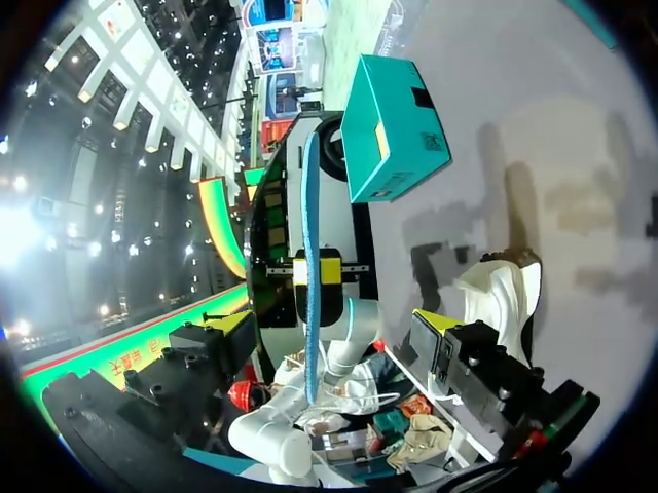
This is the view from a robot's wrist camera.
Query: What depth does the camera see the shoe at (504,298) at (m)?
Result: Around 0.19 m.
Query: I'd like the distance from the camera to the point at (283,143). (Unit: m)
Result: Around 2.76 m.
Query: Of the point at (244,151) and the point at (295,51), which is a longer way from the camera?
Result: The point at (244,151).
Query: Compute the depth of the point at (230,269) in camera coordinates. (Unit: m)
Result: Around 6.40 m.
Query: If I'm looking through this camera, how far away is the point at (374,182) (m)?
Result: Around 0.50 m.
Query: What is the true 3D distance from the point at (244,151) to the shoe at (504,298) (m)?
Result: Around 8.00 m.
